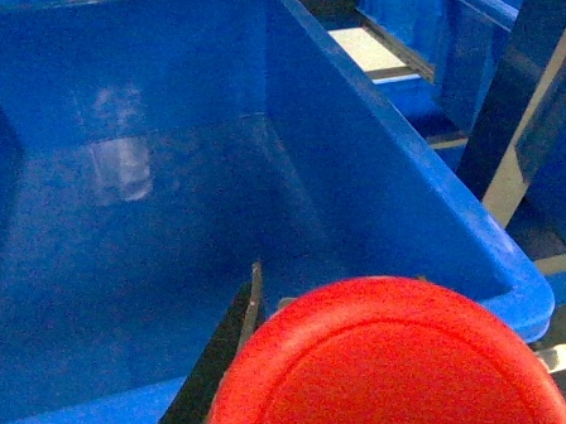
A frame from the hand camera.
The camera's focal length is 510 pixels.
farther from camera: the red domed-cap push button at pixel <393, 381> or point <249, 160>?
point <249, 160>
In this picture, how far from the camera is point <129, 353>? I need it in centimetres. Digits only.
40.7
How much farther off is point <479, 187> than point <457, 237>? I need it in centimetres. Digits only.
10.7
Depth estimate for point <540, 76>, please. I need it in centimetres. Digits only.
28.6
